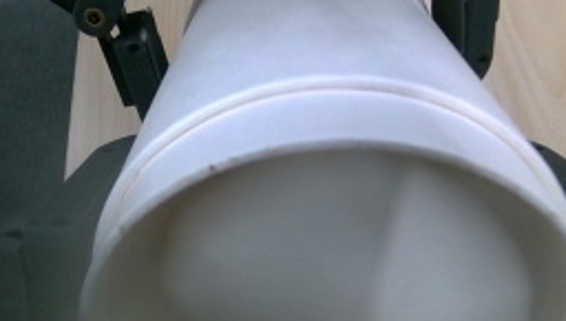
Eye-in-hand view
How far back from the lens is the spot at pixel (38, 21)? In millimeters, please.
The spot at pixel (38, 21) sits about 334 millimeters away.

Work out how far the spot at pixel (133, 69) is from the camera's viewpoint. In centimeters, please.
About 11.9 centimeters.

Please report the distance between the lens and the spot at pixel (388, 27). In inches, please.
Roughly 2.9 inches.

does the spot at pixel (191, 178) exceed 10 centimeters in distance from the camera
nope

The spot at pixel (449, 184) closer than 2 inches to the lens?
nope

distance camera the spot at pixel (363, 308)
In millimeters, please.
72 millimeters.

